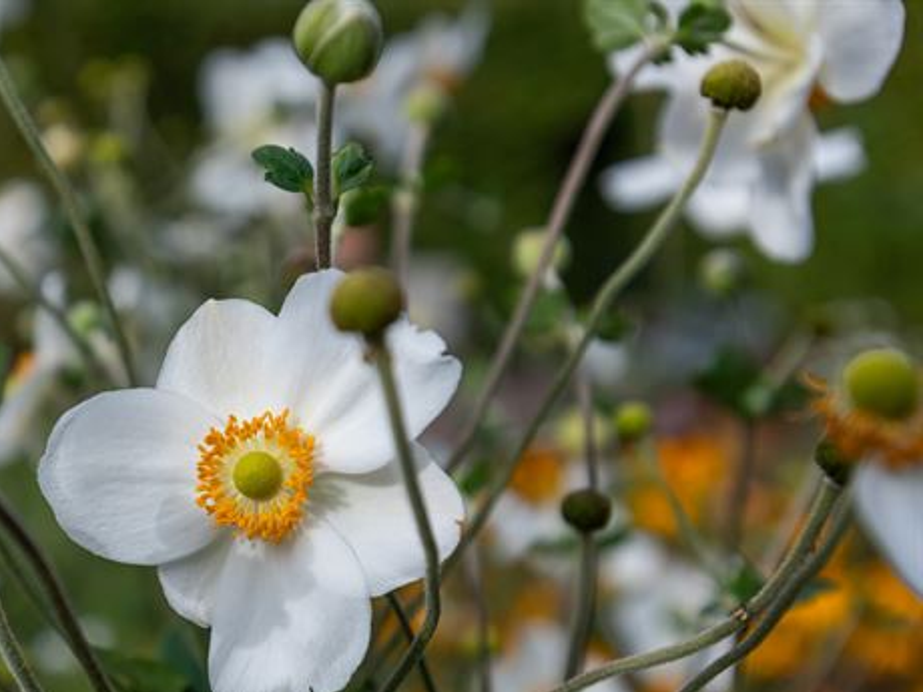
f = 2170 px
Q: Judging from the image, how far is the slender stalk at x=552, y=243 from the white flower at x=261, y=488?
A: 2.8in.
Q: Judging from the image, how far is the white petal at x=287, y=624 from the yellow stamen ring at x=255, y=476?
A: 1.0in.
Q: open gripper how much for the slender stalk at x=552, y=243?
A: 0.1in.
